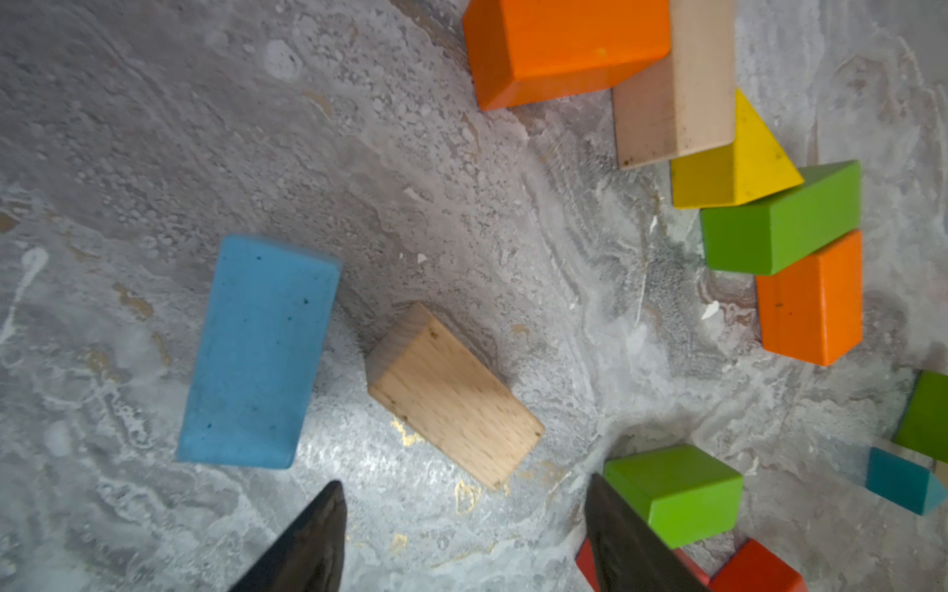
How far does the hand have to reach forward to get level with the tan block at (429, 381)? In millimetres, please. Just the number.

18

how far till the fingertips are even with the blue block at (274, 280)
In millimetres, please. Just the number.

16

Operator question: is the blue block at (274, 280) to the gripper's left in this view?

yes

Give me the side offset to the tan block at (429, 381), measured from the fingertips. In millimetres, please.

11 to the left

